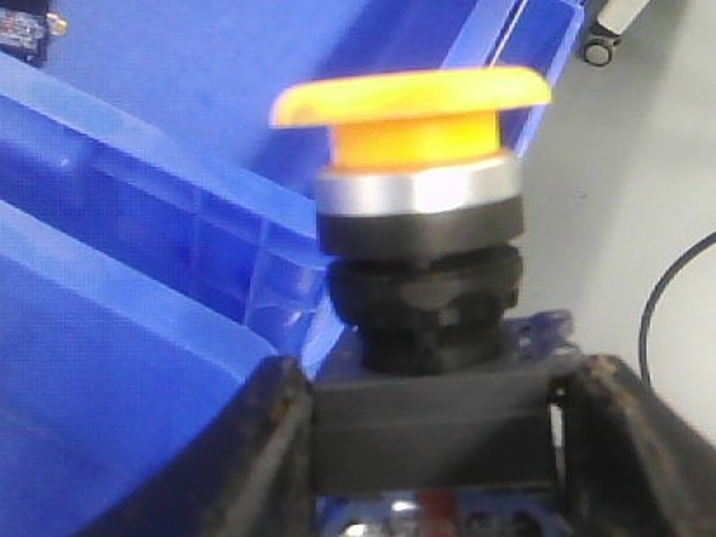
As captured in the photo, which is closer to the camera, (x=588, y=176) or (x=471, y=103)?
(x=471, y=103)

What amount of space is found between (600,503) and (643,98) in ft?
5.028

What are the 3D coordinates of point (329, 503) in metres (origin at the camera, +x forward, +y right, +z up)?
(0.119, -0.004, -0.032)

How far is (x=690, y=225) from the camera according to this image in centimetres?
137.0

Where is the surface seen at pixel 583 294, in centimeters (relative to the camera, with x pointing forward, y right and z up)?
(130.1, 34.9, -4.1)

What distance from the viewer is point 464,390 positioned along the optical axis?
0.369ft

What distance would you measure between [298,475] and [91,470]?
1.051 feet

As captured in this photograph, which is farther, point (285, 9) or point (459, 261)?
point (285, 9)

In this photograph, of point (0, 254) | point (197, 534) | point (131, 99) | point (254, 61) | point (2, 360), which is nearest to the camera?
point (197, 534)

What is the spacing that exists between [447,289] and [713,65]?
165.3 centimetres

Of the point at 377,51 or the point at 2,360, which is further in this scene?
the point at 377,51

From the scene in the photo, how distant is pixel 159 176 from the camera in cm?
31.3

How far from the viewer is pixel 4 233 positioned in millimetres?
279

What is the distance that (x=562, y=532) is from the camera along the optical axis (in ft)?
0.382

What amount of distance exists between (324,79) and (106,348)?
0.953 feet

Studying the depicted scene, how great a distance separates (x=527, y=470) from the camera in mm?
112

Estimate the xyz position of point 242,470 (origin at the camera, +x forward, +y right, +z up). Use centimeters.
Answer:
(9.1, -1.2, -2.1)

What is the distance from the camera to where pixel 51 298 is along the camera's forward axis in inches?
11.28

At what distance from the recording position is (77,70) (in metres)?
0.505

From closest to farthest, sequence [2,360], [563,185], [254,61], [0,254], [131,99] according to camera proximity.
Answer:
[0,254] < [2,360] < [131,99] < [254,61] < [563,185]

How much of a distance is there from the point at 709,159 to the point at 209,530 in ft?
4.992

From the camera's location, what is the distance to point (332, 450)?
116mm

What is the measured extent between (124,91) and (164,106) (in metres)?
0.024
